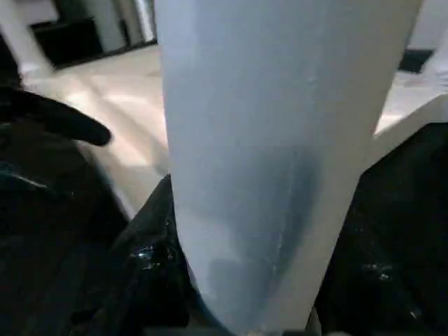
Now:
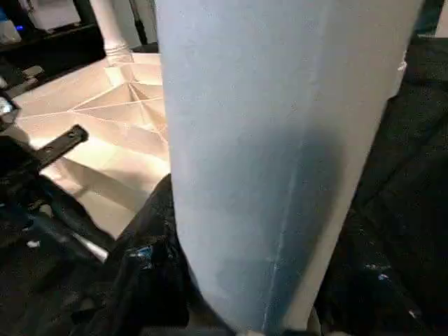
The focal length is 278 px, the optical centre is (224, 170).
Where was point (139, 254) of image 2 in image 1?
on the gripper
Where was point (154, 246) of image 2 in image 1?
on the gripper
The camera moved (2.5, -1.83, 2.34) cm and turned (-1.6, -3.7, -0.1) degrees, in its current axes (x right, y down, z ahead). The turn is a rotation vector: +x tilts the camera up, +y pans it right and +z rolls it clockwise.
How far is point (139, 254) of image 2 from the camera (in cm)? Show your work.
Match in image 1: it moves with the camera, so can't triangulate
Depth by eye ≈ 6.5 cm
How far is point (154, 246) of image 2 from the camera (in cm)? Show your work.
Match in image 1: it moves with the camera, so can't triangulate
Depth by eye ≈ 6.7 cm
